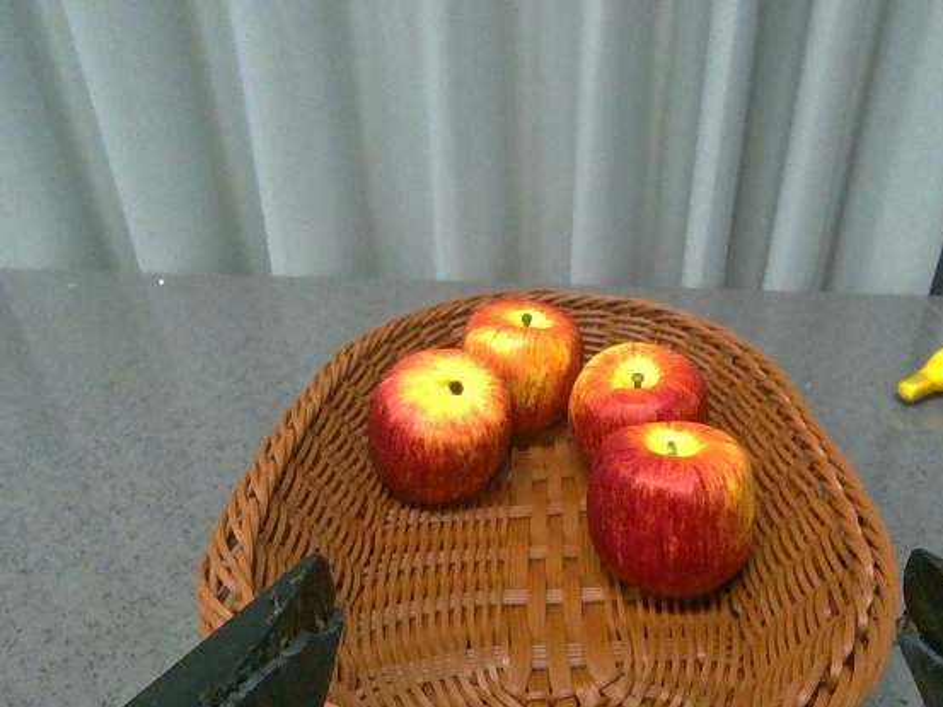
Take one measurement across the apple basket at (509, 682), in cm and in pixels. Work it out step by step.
Physical size ≈ 22.9 cm
Opposite edges: (209, 548), (893, 557)
Size in pixels = sqrt((893 - 209)^2 + (557 - 548)^2) = 684 px
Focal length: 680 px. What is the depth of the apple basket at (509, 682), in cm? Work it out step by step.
Distance from the camera = focal length * physical size / size in pixels = 680 * 22.9 / 684 = 22.8 cm
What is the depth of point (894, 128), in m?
0.595
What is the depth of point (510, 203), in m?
0.664
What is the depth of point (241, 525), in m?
0.238
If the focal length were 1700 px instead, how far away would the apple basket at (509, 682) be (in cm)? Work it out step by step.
Distance from the camera = focal length * physical size / size in pixels = 1700 * 22.9 / 684 = 56.9 cm
